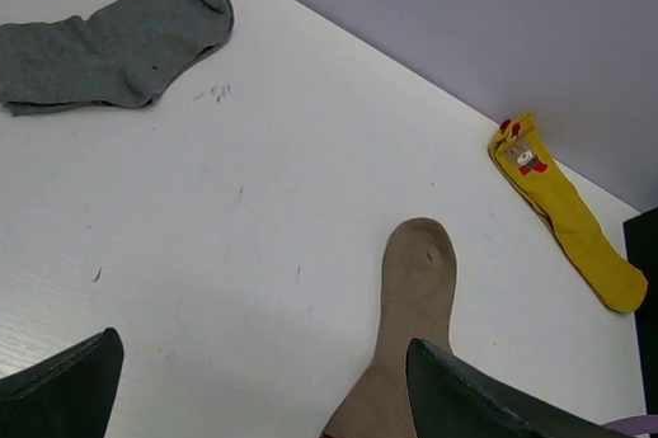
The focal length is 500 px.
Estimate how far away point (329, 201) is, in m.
0.475
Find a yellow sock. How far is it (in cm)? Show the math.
Pixel: (517, 150)
Edges: (502, 123), (632, 311)
Apparent span = sqrt((632 - 502)^2 + (311 - 123)^2) = 229 px
Physical span: about 27.5 cm
Distance from the camera = focal length * physical span / apparent span = 500 * 27.5 / 229 = 60.0 cm
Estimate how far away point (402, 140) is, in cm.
54.2
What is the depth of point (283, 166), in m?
0.467
